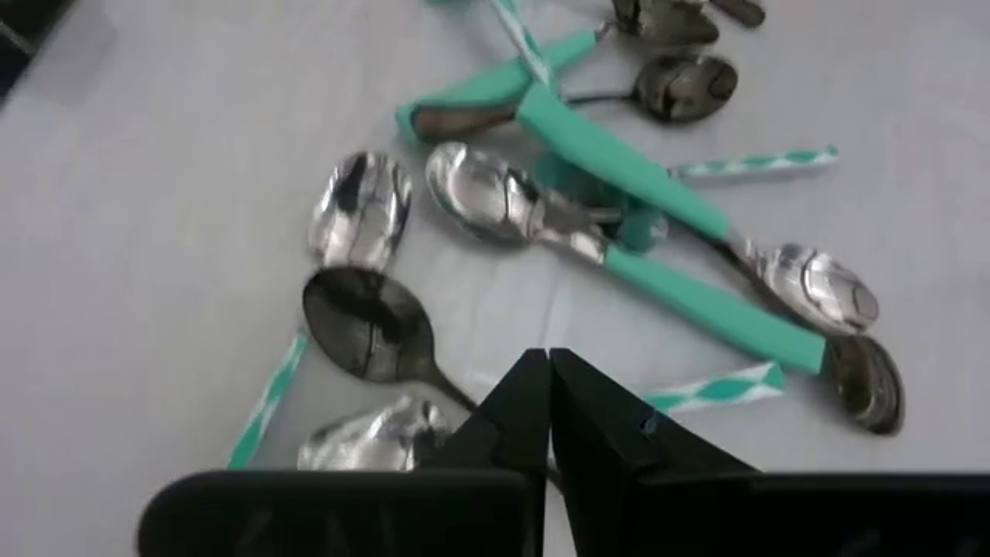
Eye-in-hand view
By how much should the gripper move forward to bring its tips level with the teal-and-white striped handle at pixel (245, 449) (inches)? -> Approx. 1.8 inches.
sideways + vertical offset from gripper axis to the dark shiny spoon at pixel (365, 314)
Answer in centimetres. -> Shift 6.1 centimetres left and 2.4 centimetres down.
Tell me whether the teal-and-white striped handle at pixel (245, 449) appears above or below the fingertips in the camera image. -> The teal-and-white striped handle at pixel (245, 449) appears below the fingertips in the camera image.
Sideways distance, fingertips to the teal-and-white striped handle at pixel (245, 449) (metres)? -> From here, 0.099 metres left.
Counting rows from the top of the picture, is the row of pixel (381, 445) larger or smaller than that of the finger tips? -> The row number is larger for pixel (381, 445).
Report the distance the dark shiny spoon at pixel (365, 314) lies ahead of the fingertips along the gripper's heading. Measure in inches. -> Roughly 3.1 inches.
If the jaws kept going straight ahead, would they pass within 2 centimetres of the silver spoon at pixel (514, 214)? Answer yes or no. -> Yes.
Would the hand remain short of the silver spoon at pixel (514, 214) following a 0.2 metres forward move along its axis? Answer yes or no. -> No.
